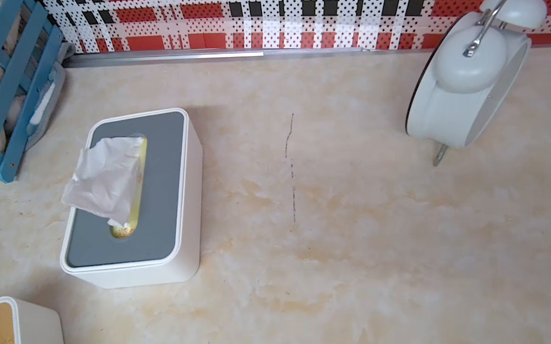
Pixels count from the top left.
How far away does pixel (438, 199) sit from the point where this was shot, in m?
Depth: 0.35 m.
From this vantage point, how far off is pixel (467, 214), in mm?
343 mm.
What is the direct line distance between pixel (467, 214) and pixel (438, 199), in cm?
Looks like 3 cm.
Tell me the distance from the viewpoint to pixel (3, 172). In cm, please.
That's 40 cm.
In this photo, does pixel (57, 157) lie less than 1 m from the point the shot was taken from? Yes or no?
Yes.
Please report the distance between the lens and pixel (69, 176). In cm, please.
Around 41 cm.
